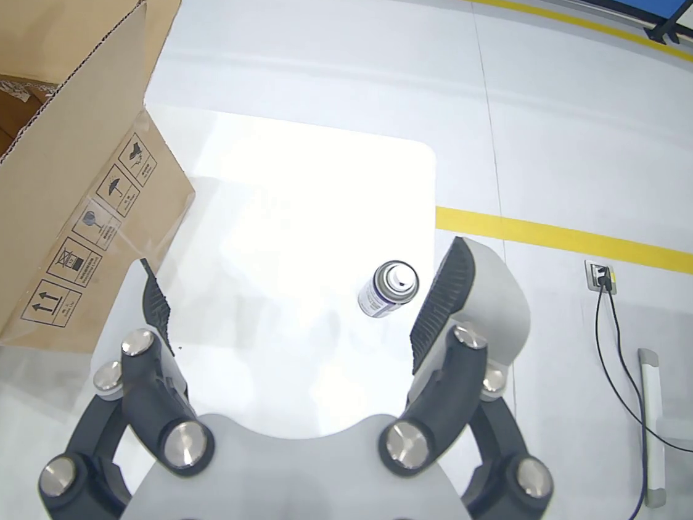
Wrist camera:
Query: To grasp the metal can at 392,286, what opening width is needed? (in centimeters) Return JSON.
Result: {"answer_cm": 4.0}
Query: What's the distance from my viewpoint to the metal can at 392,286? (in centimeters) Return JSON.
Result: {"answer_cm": 27.9}
